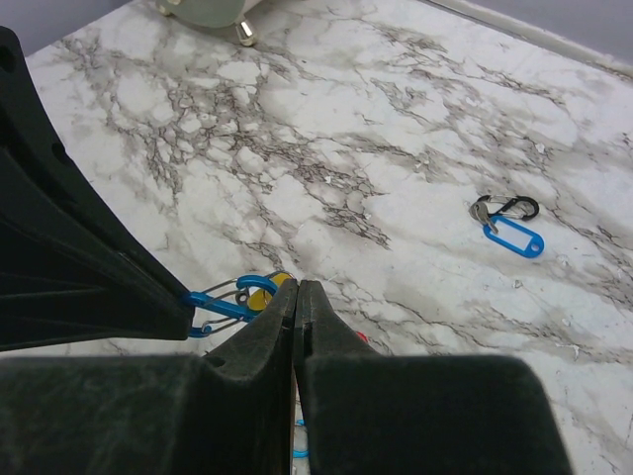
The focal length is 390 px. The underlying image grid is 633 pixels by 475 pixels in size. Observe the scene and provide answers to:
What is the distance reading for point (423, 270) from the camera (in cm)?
31.3

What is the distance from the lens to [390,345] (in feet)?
0.932

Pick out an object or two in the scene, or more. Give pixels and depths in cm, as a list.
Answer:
- black clip (532, 205): 33.6 cm

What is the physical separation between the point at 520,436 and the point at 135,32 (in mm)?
642

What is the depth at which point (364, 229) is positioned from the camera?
0.337m

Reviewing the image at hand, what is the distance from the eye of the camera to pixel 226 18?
0.459 meters

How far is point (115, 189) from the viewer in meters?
0.384

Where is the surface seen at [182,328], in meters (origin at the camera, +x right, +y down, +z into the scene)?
(-0.056, 0.036, 0.159)

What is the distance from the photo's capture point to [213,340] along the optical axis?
0.972 ft

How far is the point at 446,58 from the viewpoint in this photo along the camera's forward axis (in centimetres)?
44.9

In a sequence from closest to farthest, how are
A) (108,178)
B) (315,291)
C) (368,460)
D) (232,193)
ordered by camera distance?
(368,460) → (315,291) → (232,193) → (108,178)

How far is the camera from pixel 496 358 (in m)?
0.035

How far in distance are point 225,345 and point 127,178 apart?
36.1 cm

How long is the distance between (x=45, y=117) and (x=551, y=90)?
1.486 ft

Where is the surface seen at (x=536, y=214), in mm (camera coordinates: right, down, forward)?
(184, -21, 326)

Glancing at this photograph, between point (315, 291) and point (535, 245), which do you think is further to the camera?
point (535, 245)

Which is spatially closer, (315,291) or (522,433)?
(522,433)

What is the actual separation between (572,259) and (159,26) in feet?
1.872
